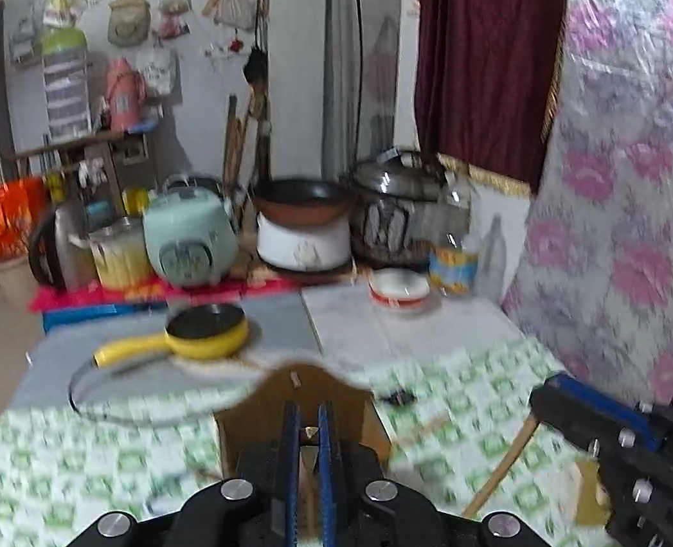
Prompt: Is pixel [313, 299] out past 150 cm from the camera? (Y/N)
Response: N

